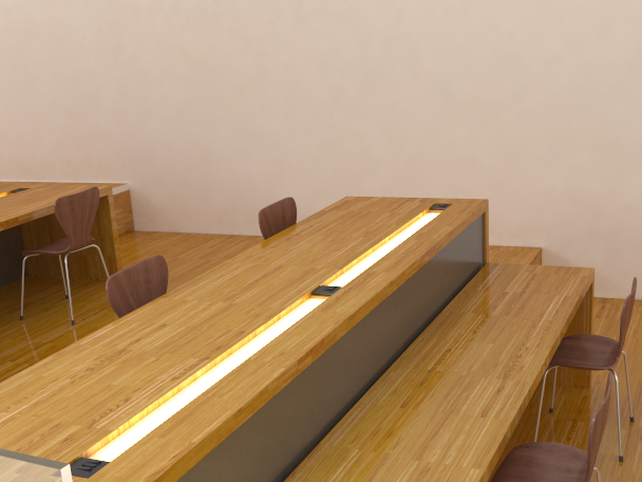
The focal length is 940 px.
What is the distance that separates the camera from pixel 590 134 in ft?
19.0

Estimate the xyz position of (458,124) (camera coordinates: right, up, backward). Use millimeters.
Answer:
(886, 747, -6106)

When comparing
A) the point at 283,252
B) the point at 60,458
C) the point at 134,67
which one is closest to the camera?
the point at 60,458

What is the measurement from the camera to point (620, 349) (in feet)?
12.7

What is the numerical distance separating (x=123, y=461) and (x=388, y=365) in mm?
1509

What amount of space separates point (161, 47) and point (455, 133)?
2258 millimetres

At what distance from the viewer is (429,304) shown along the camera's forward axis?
3885mm

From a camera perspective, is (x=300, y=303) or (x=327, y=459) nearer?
(x=327, y=459)

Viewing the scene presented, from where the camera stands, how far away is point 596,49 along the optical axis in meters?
5.67

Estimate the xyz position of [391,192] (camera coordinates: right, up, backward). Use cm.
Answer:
(48, 32, -640)

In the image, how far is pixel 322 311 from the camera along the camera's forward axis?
3.10 metres

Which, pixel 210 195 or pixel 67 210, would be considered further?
pixel 210 195

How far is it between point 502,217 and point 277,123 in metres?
1.70

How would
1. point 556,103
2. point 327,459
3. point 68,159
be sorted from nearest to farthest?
1. point 327,459
2. point 556,103
3. point 68,159

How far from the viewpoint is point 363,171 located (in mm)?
6449

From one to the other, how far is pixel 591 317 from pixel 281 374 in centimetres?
240

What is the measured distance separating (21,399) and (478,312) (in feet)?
6.83

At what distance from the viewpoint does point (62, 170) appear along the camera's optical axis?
7473mm

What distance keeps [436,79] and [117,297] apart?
334cm

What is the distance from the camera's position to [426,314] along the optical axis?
3849mm

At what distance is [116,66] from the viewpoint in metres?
7.03

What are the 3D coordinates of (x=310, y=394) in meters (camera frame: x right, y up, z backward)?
(-0.03, -0.46, -2.80)

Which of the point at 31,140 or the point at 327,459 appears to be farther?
the point at 31,140
